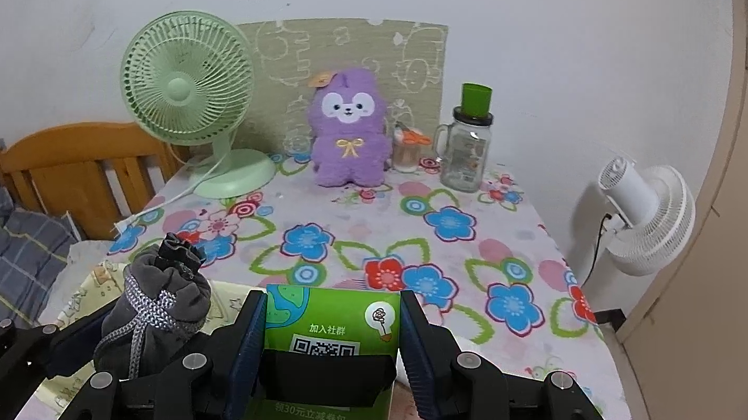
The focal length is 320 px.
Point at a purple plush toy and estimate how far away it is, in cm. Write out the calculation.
Pixel: (349, 130)
Opposite edges: (312, 130), (385, 125)
Apparent size = √((385 − 312)² + (130 − 125)²) = 73 px
Actual size ≈ 13.0 cm
Distance = focal length × actual size / apparent size = 320 × 13.0 / 73 = 57.0 cm
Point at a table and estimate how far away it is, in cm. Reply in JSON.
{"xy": [439, 245], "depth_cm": 43.4}
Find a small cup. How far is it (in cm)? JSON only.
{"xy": [407, 151], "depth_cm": 58.3}
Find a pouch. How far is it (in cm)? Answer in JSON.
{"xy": [151, 308], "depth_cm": 10.1}
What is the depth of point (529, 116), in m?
0.588
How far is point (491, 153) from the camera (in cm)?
65.0
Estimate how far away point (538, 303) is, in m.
0.334
